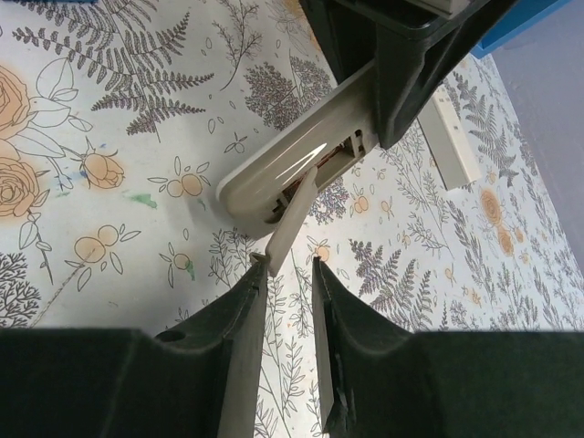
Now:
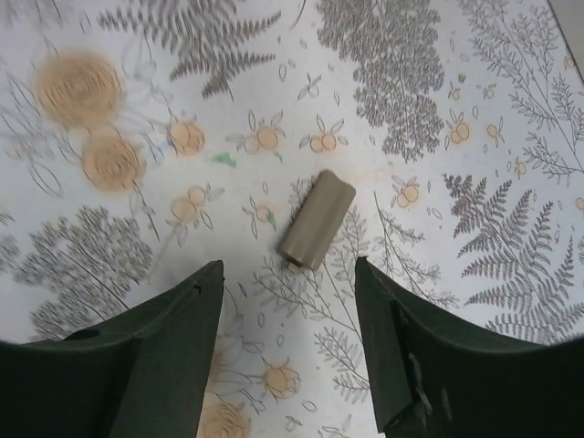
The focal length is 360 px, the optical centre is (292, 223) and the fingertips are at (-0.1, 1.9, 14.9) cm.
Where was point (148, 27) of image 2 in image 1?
[74, 54]
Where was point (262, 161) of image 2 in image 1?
[184, 207]
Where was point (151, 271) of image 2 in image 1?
[33, 320]
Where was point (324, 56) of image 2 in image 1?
[250, 119]
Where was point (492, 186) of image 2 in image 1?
[387, 253]
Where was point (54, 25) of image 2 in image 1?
out of view
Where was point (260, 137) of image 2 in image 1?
[184, 182]
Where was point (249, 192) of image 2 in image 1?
[168, 237]
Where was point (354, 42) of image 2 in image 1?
[277, 113]
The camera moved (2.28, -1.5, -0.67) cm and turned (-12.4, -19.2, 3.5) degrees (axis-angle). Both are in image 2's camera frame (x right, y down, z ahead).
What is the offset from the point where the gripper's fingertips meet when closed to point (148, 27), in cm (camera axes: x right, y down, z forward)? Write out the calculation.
Same point in image 1: (74, 54)
Lens distortion: small
Without the rotation = (74, 54) rotated by (12.4, 19.2, -3.5) degrees = (188, -9)
Disparity in x = 188 − 148 = 40 px
Pixels from centre = 188 − 292 = -104 px
Depth = (focal length × move right − pixels from centre × move ahead) ÷ disparity = (360 × 2.28 − (-104) × (-0.67)) ÷ 40 = (820.8 − 69.68) ÷ 40 = 751.12 ÷ 40 = 18.8 cm
Right of the camera ≈ -7.6 cm
Down from the camera ≈ -10.4 cm
From the fingertips = (right, down, depth) − fingertips = (-7.6, -10.4, 18.8) − (-0.1, 1.9, 14.9) = (-7.5, -12.3, 3.9) cm
Between the fingers? no
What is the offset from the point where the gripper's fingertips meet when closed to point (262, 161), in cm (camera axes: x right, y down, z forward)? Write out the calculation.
Same point in image 1: (184, 207)
Lens distortion: small
Without the rotation = (184, 207) rotated by (12.4, 19.2, -3.5) degrees = (304, 132)
Disparity in x = 304 − 262 = 42 px
Pixels from centre = 304 − 292 = 12 px
Depth = (focal length × move right − pixels from centre × move ahead) ÷ disparity = (360 × 2.28 − 12 × (-0.67)) ÷ 42 = (820.8 − (-8.04)) ÷ 42 = 828.84 ÷ 42 = 19.7 cm
Right of the camera = (x − centre x) × depth ÷ focal length = (262 − 292) × 19.7 ÷ 360 = -1.6 cm
Down from the camera = (y − centre y) × depth ÷ focal length = (161 − 223) × 19.7 ÷ 360 = -3.4 cm
From the fingertips = (right, down, depth) − fingertips = (-1.6, -3.4, 19.7) − (-0.1, 1.9, 14.9) = (-1.5, -5.3, 4.8) cm
Between the fingers? no
